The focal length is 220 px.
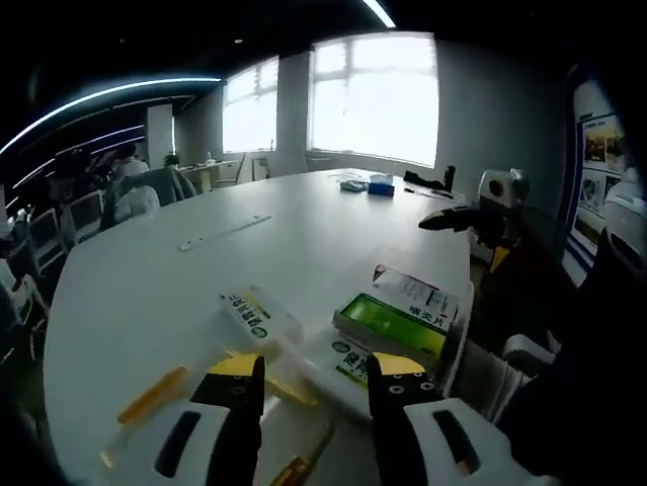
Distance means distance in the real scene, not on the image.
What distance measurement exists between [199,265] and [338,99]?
8.990 ft

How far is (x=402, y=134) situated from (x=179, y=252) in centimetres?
236.4

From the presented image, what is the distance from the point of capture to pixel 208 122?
12.455 feet

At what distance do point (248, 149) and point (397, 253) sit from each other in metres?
3.764

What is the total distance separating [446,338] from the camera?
183mm

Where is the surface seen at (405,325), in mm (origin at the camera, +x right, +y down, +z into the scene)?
(87, 86, 202)

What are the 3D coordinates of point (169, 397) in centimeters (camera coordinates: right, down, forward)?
(-15.0, 14.6, 12.4)

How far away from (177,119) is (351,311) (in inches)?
272.91

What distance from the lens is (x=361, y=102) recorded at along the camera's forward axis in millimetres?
2161

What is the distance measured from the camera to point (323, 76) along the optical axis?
2281 mm

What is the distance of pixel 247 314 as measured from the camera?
248 mm

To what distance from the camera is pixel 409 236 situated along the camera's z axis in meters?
0.568

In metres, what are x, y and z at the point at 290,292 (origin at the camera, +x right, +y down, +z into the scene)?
(-0.054, 0.079, 0.337)

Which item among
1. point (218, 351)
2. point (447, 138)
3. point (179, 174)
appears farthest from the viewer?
point (447, 138)

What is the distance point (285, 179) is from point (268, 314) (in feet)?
3.707

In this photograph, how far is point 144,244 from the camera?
0.464 meters

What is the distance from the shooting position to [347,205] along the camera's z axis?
801 mm

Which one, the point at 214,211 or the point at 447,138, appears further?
the point at 447,138

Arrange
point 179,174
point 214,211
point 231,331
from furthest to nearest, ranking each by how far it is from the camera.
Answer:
point 179,174 > point 214,211 > point 231,331

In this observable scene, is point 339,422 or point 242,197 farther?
point 242,197

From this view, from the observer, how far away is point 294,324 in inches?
9.47

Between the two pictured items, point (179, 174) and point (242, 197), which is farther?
point (179, 174)

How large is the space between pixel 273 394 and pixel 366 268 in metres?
0.293
